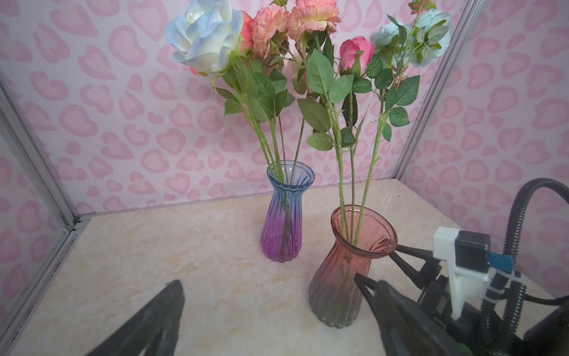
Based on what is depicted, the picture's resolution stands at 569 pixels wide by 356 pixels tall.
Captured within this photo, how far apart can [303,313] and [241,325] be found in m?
0.125

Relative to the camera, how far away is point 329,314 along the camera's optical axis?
373mm

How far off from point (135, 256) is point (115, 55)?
0.430 m

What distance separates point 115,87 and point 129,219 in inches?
12.86

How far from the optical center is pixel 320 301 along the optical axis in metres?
0.381

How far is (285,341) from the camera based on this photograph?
0.365m

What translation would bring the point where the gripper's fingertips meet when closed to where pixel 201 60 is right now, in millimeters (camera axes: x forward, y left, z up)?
(86, 68, 150)

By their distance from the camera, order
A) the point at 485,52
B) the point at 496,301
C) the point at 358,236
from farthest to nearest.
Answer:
the point at 485,52
the point at 358,236
the point at 496,301

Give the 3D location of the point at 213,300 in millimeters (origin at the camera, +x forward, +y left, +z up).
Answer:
(410, 131, -237)

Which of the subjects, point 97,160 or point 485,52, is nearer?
point 97,160

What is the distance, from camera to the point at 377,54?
0.352 meters

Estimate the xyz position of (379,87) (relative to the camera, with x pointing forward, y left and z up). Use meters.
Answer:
(0.346, -0.179, 0.146)

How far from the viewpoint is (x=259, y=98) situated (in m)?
0.361

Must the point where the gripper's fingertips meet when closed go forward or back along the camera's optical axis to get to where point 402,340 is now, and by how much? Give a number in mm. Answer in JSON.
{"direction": "back", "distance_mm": 19}

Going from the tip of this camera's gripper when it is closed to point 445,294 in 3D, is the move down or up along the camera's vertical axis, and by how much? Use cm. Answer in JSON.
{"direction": "down", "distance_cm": 8.4}

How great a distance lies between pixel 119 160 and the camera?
1.790 feet

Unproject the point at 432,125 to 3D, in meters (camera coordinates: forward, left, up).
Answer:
(0.769, -0.602, 0.191)

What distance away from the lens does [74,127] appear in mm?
479

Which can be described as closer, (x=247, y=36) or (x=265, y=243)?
(x=247, y=36)

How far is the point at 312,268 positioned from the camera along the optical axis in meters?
0.491

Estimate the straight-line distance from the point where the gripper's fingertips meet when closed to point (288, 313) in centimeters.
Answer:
37.2

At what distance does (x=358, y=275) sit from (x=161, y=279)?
0.404 meters

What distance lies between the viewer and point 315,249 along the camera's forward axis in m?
0.538

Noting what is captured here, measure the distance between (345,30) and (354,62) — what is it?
0.347 metres

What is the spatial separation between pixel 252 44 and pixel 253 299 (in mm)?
455

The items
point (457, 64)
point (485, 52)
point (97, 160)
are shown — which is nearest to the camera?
point (97, 160)

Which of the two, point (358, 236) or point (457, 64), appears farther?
point (457, 64)
